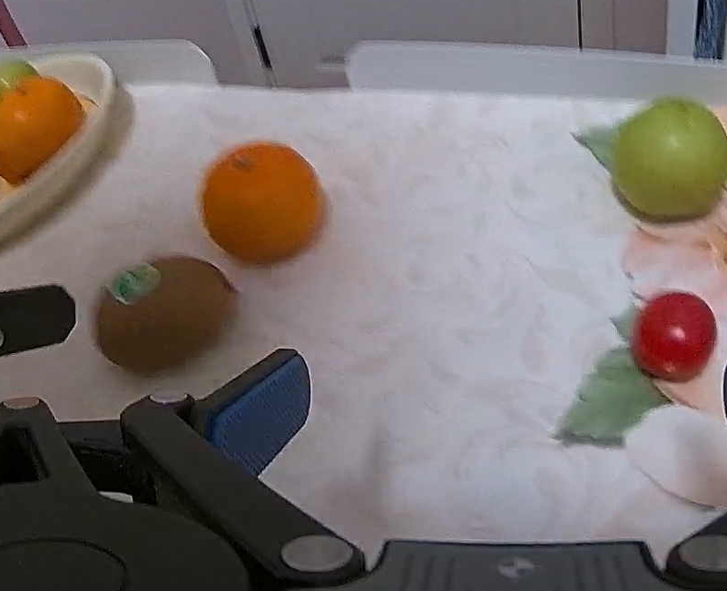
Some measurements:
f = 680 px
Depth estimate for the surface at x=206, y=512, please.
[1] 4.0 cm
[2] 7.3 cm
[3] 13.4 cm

2

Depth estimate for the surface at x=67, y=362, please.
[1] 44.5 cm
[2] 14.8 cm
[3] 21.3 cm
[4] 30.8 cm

4

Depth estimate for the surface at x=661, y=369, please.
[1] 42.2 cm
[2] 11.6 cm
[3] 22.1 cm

3

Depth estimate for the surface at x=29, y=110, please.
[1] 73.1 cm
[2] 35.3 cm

2

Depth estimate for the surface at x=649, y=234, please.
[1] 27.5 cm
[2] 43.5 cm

1

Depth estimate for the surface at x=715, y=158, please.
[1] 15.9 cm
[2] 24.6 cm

2

